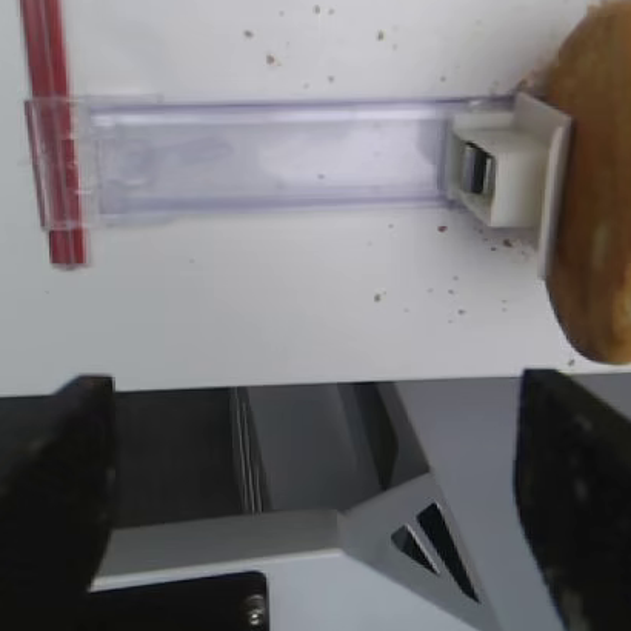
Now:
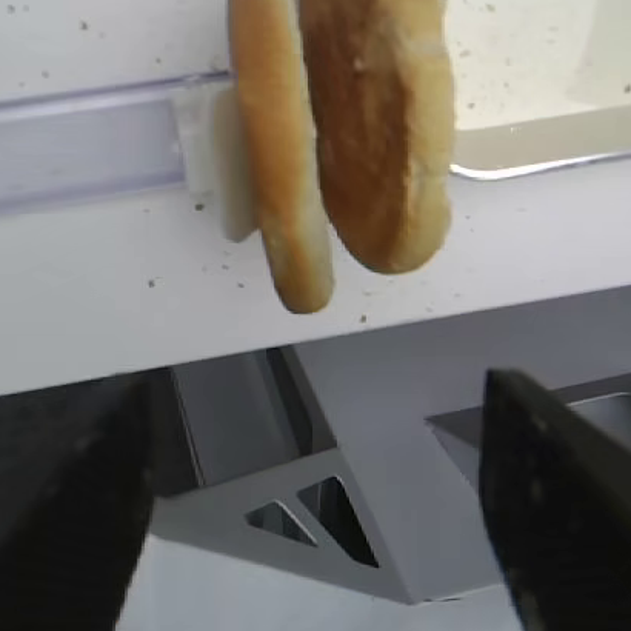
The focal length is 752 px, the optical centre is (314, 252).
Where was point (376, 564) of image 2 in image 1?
[476, 599]
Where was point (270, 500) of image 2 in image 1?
[402, 523]
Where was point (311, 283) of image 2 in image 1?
out of view
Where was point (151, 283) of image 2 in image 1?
[377, 299]
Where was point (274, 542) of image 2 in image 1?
[414, 567]
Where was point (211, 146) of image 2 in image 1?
[535, 180]
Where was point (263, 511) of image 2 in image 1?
[400, 533]
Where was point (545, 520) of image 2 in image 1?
on the gripper
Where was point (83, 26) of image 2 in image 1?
[380, 36]
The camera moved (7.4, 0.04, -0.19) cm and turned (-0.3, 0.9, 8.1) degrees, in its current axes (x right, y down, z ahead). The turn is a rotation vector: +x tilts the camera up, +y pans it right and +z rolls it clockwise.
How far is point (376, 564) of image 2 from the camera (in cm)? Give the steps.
In image 1: (476, 599)
Lens distortion: small
Corrected for the turn = (476, 599) rotated by (0.3, -0.9, -8.1) degrees = (510, 568)
Shift in x = 510 - 376 = 134 px
Pixels from centre = 510 - 314 = 196 px
Depth = (focal length × move right - pixels from centre × move ahead) / shift = (752 × 7.4 - 196 × (-0.19)) / 134 = (5564.8 - (-37.24)) / 134 = 5602.04 / 134 = 41.8 cm
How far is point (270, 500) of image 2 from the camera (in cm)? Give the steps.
In image 1: (402, 523)
Lens distortion: small
Corrected for the turn = (402, 523) rotated by (0.3, -0.9, -8.1) degrees = (427, 504)
Shift in x = 427 - 270 = 157 px
Pixels from centre = 427 - 314 = 113 px
Depth = (focal length × move right - pixels from centre × move ahead) / shift = (752 × 7.4 - 113 × (-0.19)) / 157 = (5564.8 - (-21.47)) / 157 = 5586.27 / 157 = 35.6 cm
